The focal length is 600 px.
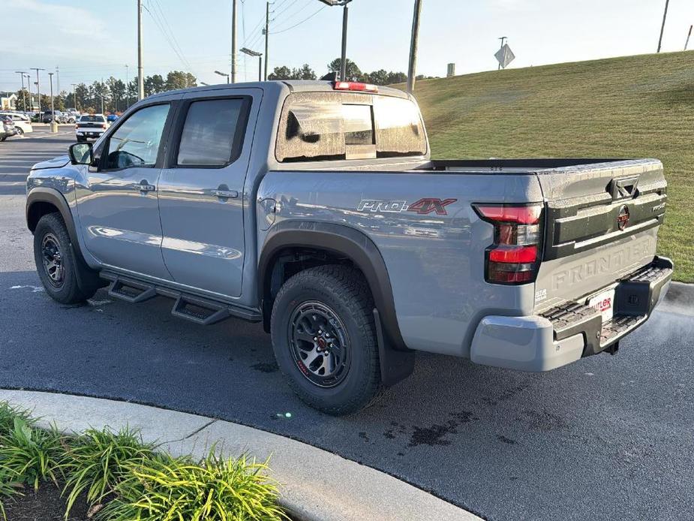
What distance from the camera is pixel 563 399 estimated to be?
398 centimetres

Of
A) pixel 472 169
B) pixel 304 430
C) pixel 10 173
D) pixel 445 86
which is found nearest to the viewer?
pixel 304 430

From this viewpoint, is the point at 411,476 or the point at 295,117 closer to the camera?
the point at 411,476

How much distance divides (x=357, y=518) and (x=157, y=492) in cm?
86

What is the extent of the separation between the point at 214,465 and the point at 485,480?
1.35 metres

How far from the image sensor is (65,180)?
5.60m

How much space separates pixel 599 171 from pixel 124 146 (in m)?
3.79

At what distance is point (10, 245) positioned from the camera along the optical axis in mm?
8414

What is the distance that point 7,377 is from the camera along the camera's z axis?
13.6ft

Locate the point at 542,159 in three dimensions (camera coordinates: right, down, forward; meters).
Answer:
(1.56, -0.80, 4.78)

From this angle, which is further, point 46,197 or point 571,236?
point 46,197

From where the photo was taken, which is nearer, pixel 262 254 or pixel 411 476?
pixel 411 476

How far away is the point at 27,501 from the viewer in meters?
2.55

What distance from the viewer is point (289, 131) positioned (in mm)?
4082

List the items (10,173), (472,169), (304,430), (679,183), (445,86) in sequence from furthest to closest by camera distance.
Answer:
(445,86) > (10,173) > (679,183) > (472,169) > (304,430)

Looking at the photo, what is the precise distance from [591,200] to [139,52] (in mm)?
35318

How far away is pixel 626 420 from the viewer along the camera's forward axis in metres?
3.69

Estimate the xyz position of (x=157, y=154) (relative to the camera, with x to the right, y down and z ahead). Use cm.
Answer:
(-147, -83, 468)

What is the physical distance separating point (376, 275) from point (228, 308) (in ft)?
4.76

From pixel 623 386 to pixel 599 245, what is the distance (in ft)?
4.71

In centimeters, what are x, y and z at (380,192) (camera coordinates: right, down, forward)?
(18, -36, 320)

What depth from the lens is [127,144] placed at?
5062mm

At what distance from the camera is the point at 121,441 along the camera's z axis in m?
2.87
